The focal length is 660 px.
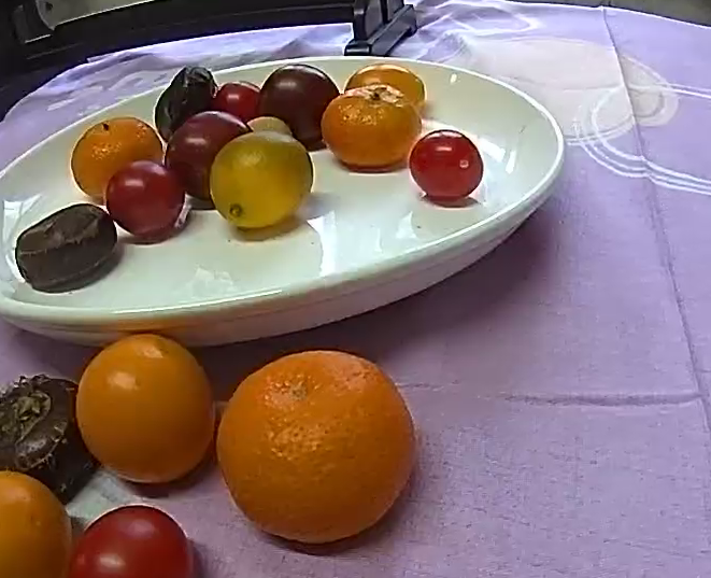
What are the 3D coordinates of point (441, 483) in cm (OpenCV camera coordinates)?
(2.2, 4.9, 16.1)

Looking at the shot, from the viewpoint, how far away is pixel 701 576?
129mm

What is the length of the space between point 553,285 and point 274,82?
0.564 feet

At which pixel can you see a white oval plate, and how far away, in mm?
[377,273], 175 mm

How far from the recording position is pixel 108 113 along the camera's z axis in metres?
0.35

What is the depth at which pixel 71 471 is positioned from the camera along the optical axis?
167 millimetres

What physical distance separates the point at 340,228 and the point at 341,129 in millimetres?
59

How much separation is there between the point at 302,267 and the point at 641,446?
0.13 m

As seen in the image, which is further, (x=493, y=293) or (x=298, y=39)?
(x=298, y=39)

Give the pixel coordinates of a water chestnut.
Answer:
[29,422]

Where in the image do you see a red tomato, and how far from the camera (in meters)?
(128, 571), 0.125 meters

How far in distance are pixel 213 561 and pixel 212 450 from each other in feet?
0.12

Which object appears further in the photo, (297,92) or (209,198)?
(297,92)

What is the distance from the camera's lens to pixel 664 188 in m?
0.27

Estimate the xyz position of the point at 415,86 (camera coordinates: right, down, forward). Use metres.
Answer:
(0.029, -0.104, 0.325)

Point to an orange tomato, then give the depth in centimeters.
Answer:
(143, 408), 15.7 centimeters

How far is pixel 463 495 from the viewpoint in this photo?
6.19 inches

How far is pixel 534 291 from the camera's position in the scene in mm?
223

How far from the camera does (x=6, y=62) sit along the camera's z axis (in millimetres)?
540

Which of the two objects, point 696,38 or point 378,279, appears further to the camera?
point 696,38

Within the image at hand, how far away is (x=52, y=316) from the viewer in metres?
0.18
